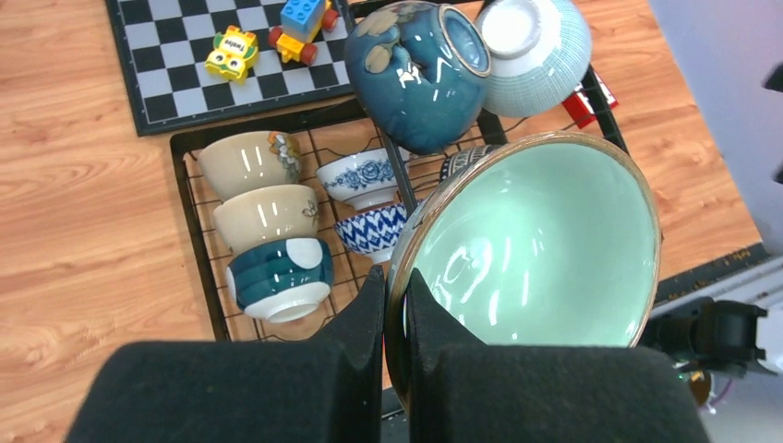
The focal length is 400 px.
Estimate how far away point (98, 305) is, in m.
0.459
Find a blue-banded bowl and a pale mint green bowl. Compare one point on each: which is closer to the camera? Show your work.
Blue-banded bowl: at (278, 274), depth ≈ 39.0 cm
Pale mint green bowl: at (528, 242), depth ≈ 17.0 cm
Depths: 17.0 < 39.0
Closer: pale mint green bowl
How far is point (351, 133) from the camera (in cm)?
55.0
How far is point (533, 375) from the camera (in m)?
0.033
